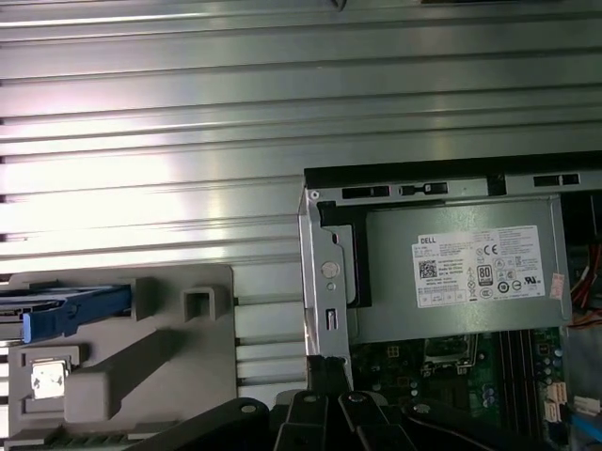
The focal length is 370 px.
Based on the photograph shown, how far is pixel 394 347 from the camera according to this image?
34.4 cm

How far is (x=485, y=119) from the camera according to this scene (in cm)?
38.7

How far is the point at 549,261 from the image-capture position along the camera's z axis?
0.220 m

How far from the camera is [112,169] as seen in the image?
1.226 ft

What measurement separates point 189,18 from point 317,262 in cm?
32.6

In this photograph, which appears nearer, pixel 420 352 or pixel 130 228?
pixel 420 352

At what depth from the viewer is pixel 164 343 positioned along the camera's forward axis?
13.61 inches

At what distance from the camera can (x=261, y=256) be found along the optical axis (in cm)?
37.3

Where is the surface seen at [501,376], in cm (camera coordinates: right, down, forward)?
(19.1, 13.9, 35.0)

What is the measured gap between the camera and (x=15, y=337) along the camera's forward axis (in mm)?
212

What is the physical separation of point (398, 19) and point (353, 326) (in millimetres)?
338

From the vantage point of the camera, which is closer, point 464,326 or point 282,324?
point 464,326

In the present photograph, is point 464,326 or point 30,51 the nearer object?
point 464,326

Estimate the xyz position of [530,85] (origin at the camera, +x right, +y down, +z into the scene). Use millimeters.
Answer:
(244, -155, 390)

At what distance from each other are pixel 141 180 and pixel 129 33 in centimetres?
15.6

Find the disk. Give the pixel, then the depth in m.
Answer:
(75, 308), 0.243 m

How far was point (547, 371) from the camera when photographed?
1.129 ft

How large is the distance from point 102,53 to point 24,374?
326 mm
